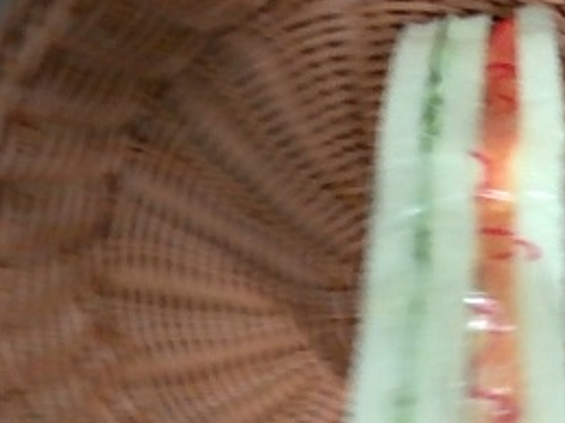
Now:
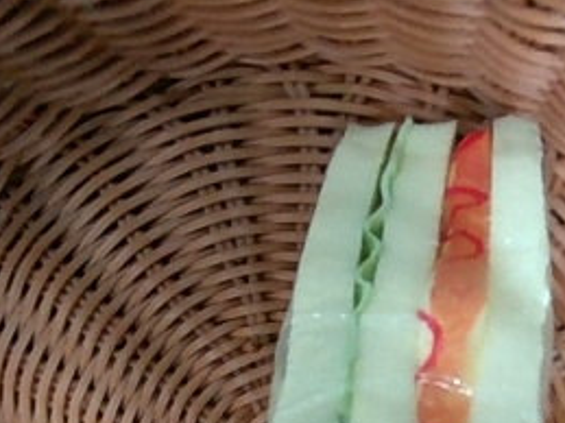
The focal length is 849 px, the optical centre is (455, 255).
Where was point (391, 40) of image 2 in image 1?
out of view
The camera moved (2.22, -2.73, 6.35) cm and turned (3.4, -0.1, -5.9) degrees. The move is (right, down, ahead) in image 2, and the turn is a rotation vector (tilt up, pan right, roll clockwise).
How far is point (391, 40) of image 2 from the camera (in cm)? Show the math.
Same point in image 1: out of view, so can't triangulate
Depth ~ 19.9 cm
